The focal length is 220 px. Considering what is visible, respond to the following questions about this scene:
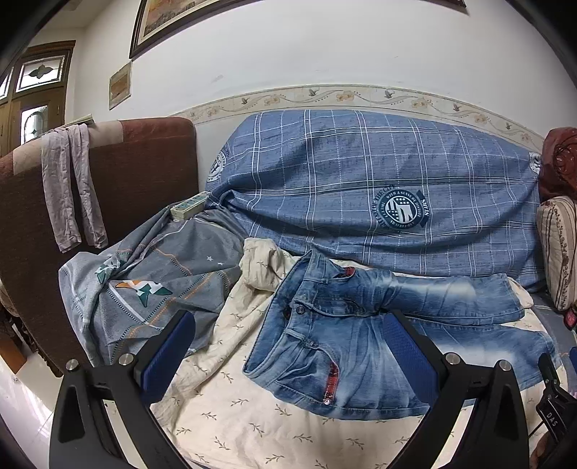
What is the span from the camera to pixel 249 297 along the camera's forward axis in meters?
0.456

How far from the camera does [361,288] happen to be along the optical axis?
1.279 ft

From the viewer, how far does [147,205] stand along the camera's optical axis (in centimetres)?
72.5

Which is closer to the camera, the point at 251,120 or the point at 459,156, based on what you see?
the point at 459,156

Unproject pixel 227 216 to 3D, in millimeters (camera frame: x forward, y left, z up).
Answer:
(613, 170, 88)

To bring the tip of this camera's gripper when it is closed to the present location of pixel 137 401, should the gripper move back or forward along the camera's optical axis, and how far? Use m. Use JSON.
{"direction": "back", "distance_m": 0.086}

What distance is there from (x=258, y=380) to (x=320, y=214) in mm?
396

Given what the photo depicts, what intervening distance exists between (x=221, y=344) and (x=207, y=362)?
0.046 metres

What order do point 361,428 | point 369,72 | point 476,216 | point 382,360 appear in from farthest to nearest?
point 369,72, point 476,216, point 382,360, point 361,428

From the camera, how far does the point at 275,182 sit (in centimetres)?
60.0

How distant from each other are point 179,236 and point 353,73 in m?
0.842

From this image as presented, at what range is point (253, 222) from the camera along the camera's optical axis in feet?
1.980

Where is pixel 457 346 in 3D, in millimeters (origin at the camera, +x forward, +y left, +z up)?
(280, -308, -179)

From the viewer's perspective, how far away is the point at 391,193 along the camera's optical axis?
0.523 metres

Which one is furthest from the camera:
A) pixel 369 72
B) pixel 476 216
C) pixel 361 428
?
pixel 369 72

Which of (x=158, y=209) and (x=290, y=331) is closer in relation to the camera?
(x=290, y=331)

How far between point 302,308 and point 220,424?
257 mm

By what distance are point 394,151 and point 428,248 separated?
0.886 feet

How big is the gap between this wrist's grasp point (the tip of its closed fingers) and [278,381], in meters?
0.207

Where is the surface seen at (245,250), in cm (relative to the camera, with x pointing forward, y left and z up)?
(48.1, 9.1, -0.7)

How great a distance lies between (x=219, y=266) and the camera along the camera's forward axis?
48.5 centimetres

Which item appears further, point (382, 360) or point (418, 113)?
point (418, 113)

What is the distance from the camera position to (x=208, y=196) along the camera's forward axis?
62.6cm

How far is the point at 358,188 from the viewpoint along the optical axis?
54.8 centimetres

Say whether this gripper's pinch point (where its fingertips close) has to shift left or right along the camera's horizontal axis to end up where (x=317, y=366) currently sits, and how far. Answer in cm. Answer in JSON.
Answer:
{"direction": "right", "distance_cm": 4.5}

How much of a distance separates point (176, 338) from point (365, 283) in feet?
1.261

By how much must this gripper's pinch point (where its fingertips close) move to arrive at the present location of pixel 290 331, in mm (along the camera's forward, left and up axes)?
(210, -6, -101)
